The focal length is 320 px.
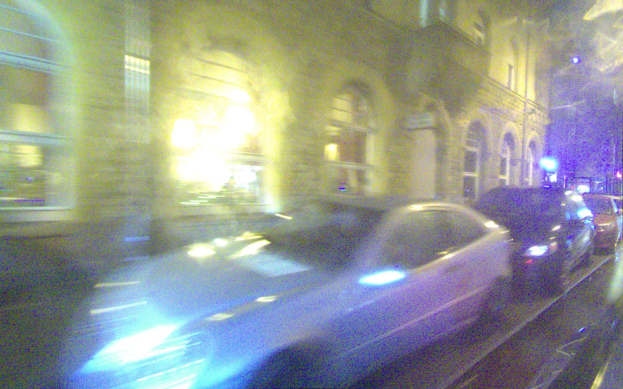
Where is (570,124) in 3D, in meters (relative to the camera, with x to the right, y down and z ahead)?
(30.59, -7.40, 37.39)

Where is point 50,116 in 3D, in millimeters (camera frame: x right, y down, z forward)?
(-3380, -940, 4241)

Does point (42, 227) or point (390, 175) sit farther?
point (390, 175)

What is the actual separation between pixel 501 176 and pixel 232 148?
11.9 m

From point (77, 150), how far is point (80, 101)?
620 mm

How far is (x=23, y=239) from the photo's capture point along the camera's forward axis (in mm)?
3859

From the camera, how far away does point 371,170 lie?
8.51 meters

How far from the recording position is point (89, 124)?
429cm

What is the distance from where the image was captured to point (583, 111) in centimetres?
4170

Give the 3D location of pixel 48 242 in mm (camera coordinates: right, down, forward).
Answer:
(-3221, 618, 4006)

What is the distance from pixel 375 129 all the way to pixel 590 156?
156ft

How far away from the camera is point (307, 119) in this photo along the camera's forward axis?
659cm

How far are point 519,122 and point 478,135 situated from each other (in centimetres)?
331

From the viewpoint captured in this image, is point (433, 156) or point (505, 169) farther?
point (505, 169)

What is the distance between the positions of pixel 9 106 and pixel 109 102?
3.59 ft

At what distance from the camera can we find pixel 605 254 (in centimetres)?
797

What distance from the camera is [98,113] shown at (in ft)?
14.3

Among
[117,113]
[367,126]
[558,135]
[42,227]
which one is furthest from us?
[558,135]

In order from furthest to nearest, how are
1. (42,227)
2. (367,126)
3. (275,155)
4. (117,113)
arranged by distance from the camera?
(367,126), (275,155), (117,113), (42,227)

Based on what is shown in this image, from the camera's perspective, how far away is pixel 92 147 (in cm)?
431

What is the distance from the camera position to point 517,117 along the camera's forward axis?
45.7 ft

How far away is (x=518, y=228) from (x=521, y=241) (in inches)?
9.2

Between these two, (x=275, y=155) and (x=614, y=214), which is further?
(x=614, y=214)
